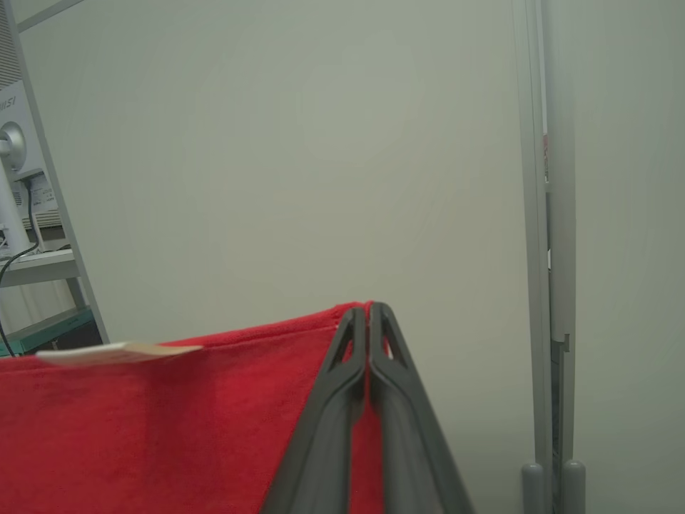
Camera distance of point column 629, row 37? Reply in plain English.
I'd estimate 44.9 cm.
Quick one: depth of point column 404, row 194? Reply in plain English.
I'd say 59.3 cm.
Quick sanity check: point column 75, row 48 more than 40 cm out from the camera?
Yep.
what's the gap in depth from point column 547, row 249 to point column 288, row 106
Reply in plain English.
by 9.9 cm
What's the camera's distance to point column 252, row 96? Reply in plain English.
65.1 cm or so.
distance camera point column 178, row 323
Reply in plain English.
About 80.2 cm.
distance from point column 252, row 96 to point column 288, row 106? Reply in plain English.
Around 7.1 cm, point to point.
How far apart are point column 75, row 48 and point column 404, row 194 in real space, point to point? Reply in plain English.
Looks like 70.5 cm.
